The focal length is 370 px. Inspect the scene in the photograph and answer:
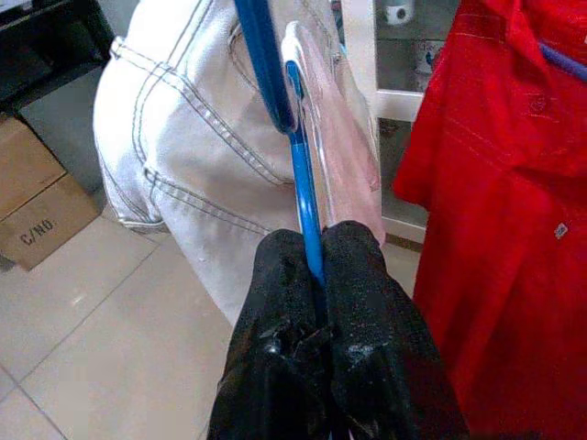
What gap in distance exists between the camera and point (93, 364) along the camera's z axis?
97.3cm

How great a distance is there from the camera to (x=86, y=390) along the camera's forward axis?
36.40 inches

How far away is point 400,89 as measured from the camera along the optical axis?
76.2 centimetres

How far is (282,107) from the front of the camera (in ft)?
0.250

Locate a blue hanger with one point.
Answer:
(304,198)

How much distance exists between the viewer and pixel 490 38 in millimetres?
272

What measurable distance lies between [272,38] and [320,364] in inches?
2.17

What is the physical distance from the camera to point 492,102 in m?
0.283

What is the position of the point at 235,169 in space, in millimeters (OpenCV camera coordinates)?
(-36, -29, 228)

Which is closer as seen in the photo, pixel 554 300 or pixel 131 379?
pixel 554 300

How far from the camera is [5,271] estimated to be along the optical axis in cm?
131.9

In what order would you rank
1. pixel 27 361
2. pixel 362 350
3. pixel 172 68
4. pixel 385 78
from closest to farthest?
pixel 362 350 → pixel 172 68 → pixel 385 78 → pixel 27 361

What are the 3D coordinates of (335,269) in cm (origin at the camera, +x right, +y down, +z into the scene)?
(0.8, 1.1, 7.5)

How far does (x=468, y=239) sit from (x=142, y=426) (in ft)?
2.751

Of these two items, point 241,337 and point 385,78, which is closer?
point 241,337

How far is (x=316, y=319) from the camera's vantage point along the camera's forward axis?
0.071 meters

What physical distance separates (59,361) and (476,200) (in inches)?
44.58

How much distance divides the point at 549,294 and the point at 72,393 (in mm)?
1067
